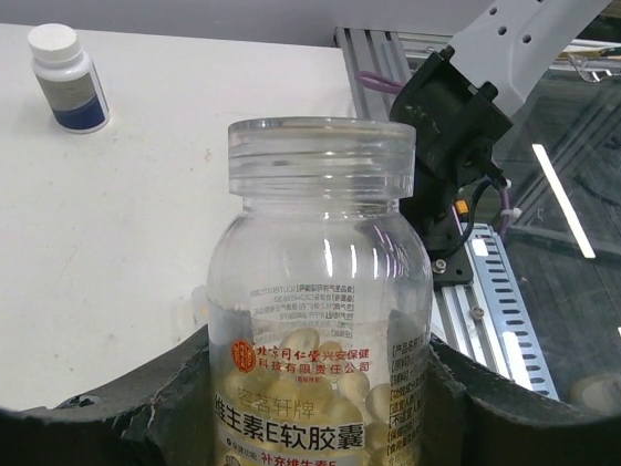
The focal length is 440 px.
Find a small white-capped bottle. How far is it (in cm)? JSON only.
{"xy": [66, 78], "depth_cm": 38.3}
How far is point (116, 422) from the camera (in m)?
0.06
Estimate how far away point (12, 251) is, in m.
0.36
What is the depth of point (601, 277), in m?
0.44
